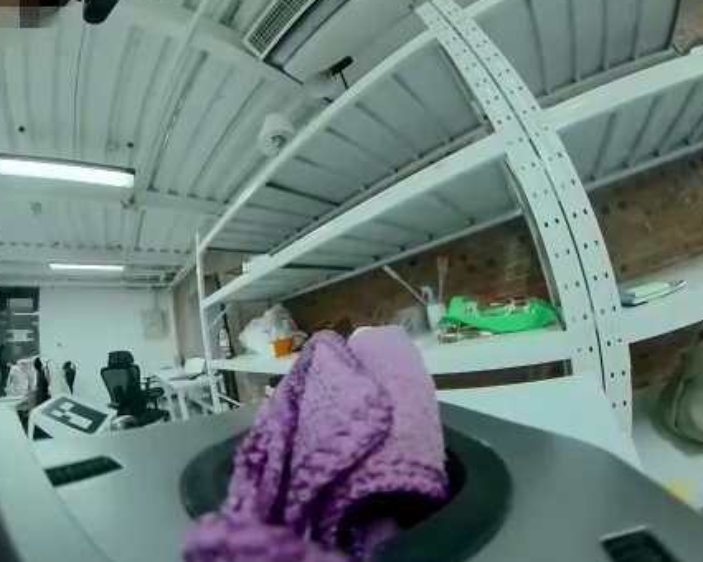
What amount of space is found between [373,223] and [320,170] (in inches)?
20.53

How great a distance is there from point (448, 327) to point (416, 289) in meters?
0.701

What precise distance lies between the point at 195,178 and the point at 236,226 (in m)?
1.511

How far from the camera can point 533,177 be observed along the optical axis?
39.9 cm

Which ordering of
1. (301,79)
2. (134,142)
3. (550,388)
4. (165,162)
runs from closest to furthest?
(550,388), (301,79), (134,142), (165,162)

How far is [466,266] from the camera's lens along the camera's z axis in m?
1.126

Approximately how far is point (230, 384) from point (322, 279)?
4.988ft

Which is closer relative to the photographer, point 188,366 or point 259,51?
point 259,51

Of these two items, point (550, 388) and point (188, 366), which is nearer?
point (550, 388)

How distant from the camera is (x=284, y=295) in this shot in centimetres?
194.2

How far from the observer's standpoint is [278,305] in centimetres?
168.8

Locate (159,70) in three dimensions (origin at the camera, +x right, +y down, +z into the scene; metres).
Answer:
(-1.289, -1.398, 1.081)

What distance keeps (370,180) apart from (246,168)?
1772 mm

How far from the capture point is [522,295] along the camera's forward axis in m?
0.963

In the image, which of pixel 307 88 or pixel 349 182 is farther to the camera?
pixel 349 182

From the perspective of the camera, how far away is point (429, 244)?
1.160 metres

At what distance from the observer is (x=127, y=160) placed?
171.2 cm

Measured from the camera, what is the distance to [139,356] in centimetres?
407.5

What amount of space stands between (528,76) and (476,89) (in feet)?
1.923

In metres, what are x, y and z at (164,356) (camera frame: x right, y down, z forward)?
(-3.979, 1.658, 4.468)

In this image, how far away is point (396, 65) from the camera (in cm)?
59.6

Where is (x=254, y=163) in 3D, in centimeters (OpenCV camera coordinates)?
(-102.6, -123.8, 237.5)

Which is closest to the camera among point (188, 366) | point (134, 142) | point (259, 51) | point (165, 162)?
point (259, 51)
